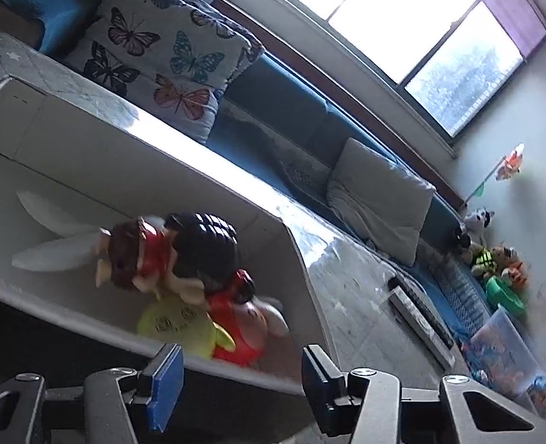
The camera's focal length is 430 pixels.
measured distance the white rabbit-eared toy near [60, 253] to the butterfly cushion near [167, 61]: 134 cm.
depth of the white rabbit-eared toy near [60, 253]: 24 cm.
the red round toy near [238, 336] camera depth: 27 cm.
the yellow-green toy near [175, 325] depth estimate: 23 cm.
the butterfly cushion near [167, 61] distance from viewpoint: 141 cm.
